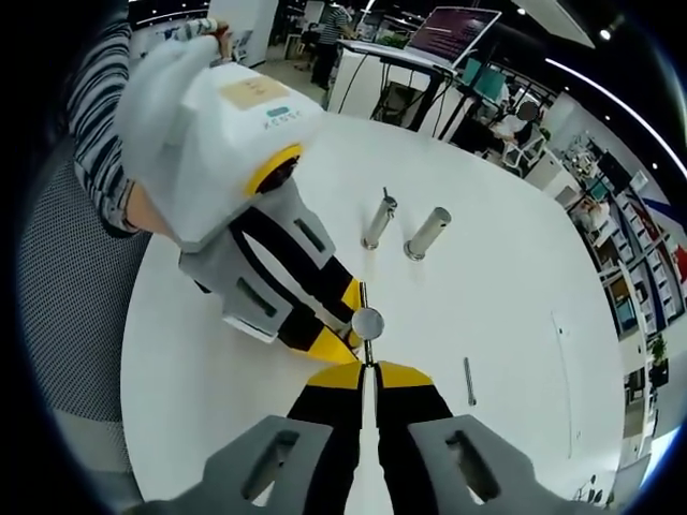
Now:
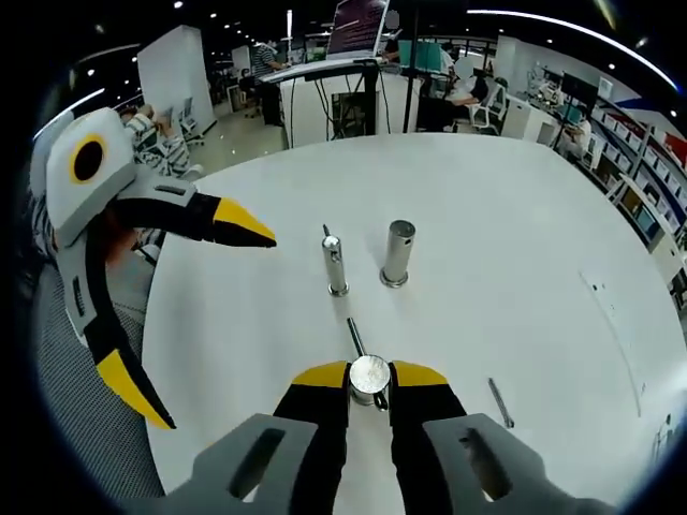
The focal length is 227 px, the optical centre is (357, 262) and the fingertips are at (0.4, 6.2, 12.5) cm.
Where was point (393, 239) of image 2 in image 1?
[433, 220]
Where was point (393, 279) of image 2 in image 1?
[414, 252]
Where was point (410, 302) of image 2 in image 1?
[421, 277]
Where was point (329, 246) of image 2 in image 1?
[390, 203]
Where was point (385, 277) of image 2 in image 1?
[409, 248]
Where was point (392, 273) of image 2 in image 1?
[416, 247]
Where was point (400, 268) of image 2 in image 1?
[423, 247]
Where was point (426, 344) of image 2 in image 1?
[425, 314]
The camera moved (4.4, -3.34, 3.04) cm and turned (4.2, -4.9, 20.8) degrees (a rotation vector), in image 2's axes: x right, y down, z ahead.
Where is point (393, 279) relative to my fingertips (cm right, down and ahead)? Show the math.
Match in image 1: (414, 252)
Lens distortion: small
Without the rotation = (414, 252) rotated by (-4.2, 4.9, -20.8) degrees = (430, 245)
Shift in x = 430 - 393 = 37 px
Pixels from centre = 430 - 357 = 73 px
Depth = (focal length * move right - pixels from centre * move ahead) / shift = (227 * 4.4 - 73 * 3.04) / 37 = (998.8 - 221.92) / 37 = 776.88 / 37 = 21.0 cm
Right of the camera = (x - centre x) * depth / focal length = (393 - 357) * 21.0 / 227 = 3.3 cm
Down from the camera = (y - centre y) * depth / focal length = (279 - 262) * 21.0 / 227 = 1.6 cm
From the fingertips = (right, down, depth) - fingertips = (3.3, 1.6, 21.0) - (0.4, 6.2, 12.5) = (2.9, -4.6, 8.5) cm
Would the fingertips close on that exact spot? no
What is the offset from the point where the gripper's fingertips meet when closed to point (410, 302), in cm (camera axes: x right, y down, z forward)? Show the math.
Match in image 1: (421, 277)
Lens distortion: small
Without the rotation = (421, 277) rotated by (-4.2, 4.9, -20.8) degrees = (447, 266)
Shift in x = 447 - 410 = 37 px
Pixels from centre = 447 - 357 = 90 px
Depth = (focal length * move right - pixels from centre * move ahead) / shift = (227 * 4.4 - 90 * 3.04) / 37 = (998.8 - 273.6) / 37 = 725.2 / 37 = 19.6 cm
Right of the camera ≈ 4.8 cm
Down from the camera ≈ 3.5 cm
From the fingertips = (right, down, depth) - fingertips = (4.8, 3.5, 19.6) - (0.4, 6.2, 12.5) = (4.4, -2.7, 7.1) cm
Would the fingertips close on that exact spot? no
